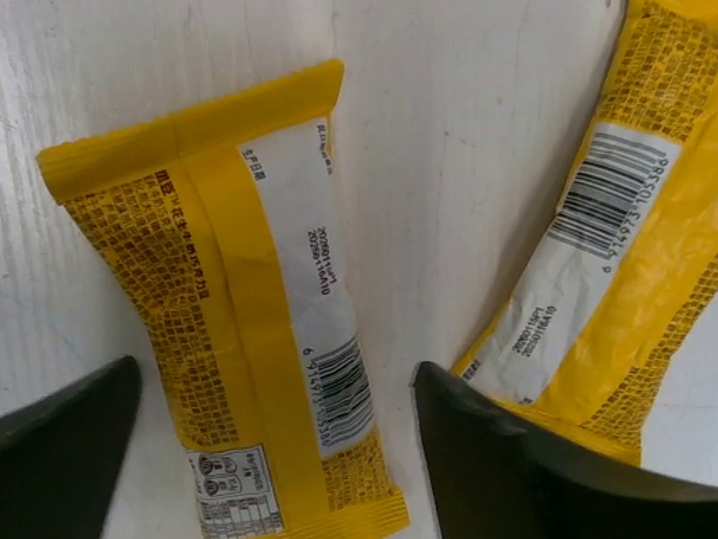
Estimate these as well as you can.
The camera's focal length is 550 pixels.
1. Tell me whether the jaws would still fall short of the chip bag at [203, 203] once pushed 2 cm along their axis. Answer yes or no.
no
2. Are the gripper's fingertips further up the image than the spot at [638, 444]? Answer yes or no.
yes
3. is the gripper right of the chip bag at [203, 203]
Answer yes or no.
yes
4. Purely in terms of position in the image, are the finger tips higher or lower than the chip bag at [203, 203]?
lower
